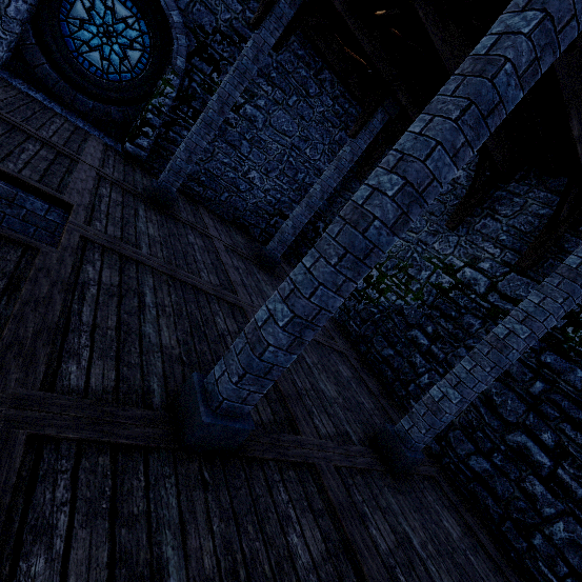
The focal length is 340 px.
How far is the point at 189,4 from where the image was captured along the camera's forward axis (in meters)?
8.06

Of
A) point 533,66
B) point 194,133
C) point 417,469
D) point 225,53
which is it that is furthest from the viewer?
point 225,53

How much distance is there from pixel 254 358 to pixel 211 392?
540 millimetres

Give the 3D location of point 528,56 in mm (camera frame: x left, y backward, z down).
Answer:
(-1488, -2052, -1470)

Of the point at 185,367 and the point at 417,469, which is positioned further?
the point at 417,469

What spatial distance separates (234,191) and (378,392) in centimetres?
755

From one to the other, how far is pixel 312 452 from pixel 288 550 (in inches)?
48.6

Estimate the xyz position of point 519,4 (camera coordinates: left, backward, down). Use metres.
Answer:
(-1.46, -2.10, -1.84)

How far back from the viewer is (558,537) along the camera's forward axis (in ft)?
15.6

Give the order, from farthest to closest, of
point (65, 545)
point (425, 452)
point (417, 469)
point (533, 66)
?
point (425, 452) → point (417, 469) → point (533, 66) → point (65, 545)

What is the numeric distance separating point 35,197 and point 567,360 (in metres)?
8.87

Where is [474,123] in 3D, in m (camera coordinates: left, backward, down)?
(-1.21, -2.17, -1.10)

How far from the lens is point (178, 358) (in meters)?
3.71

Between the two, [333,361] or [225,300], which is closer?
[225,300]

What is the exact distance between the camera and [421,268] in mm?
8742

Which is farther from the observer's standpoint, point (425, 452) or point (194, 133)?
point (194, 133)

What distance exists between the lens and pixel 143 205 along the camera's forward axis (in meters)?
7.00

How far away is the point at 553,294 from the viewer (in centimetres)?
421

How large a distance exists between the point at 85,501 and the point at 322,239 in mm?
2275

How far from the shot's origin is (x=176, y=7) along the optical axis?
26.0ft

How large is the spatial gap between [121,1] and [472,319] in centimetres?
1142

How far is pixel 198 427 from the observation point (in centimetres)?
268

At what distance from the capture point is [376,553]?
324 centimetres
